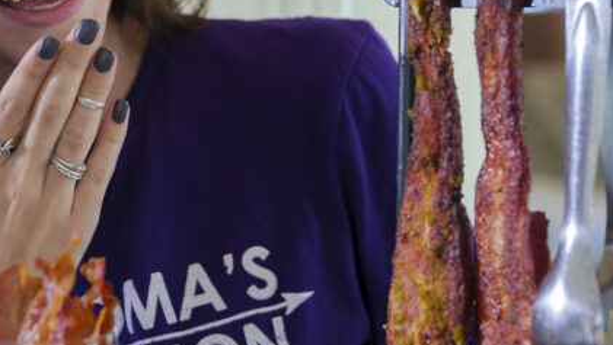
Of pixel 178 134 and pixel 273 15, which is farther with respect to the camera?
pixel 273 15

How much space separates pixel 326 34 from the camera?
1.27 meters

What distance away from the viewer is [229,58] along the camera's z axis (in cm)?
126

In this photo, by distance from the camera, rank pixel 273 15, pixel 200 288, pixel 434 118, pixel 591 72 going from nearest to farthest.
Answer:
pixel 591 72 < pixel 434 118 < pixel 200 288 < pixel 273 15

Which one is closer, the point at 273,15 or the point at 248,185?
the point at 248,185

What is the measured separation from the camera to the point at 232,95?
4.07 ft

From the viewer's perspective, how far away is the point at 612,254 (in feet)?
2.06

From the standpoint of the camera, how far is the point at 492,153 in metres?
0.70

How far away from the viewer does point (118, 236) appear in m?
1.16

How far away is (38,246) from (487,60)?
390 mm

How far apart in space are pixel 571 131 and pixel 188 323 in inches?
23.2

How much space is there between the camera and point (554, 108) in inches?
212

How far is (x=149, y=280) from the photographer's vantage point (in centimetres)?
114

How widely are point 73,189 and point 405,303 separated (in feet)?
1.02

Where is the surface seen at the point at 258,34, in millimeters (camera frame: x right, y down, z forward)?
(-47, -134, 1296)

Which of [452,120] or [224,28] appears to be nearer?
[452,120]

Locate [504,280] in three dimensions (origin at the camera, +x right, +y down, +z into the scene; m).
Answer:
(0.10, 0.06, 0.69)

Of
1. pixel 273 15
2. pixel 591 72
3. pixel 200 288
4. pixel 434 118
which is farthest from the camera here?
pixel 273 15

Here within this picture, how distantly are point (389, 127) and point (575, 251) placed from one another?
24.3 inches

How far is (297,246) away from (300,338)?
0.26 feet

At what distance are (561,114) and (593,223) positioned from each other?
4.86m

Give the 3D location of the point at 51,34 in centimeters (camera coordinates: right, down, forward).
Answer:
(-21, -11, 111)

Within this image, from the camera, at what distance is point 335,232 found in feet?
3.85
